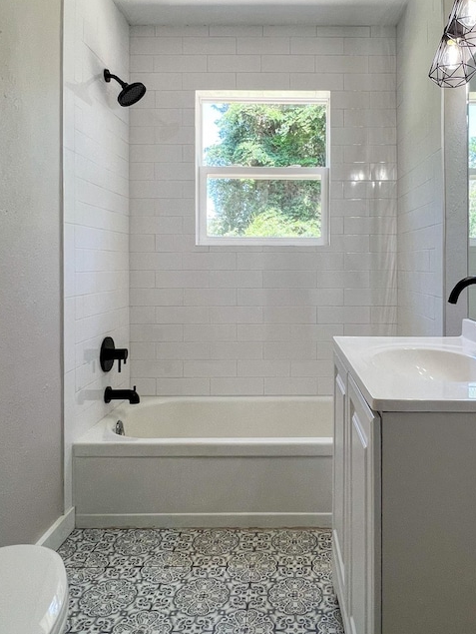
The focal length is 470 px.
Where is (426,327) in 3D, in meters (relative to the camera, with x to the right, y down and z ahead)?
(0.96, 0.05, 2.33)

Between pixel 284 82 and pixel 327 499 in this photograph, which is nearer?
pixel 327 499

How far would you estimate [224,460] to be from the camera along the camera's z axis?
219cm

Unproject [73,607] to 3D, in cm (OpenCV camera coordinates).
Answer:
(-57, 102, 173)

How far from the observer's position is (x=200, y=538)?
2.13 metres

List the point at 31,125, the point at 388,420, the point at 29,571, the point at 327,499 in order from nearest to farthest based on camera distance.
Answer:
the point at 388,420, the point at 29,571, the point at 31,125, the point at 327,499

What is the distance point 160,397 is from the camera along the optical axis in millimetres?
2984

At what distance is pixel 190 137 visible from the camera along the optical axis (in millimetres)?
2897

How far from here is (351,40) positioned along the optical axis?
109 inches

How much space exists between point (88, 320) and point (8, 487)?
0.88 metres

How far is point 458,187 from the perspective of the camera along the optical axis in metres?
1.96

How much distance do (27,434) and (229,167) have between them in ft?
6.39

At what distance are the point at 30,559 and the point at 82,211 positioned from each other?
1.61 m

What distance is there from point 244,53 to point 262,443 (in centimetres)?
229

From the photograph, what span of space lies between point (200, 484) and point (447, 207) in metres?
1.68

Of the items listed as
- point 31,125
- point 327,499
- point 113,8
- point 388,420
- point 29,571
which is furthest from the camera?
point 113,8

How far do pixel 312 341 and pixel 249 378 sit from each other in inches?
18.0

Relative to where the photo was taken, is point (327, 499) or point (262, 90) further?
point (262, 90)

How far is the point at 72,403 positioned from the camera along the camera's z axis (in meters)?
2.23

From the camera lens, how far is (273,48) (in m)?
2.81

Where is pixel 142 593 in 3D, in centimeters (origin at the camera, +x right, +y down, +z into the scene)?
(-35, 101, 178)

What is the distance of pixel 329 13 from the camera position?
264cm

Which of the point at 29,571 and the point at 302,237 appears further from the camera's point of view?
the point at 302,237
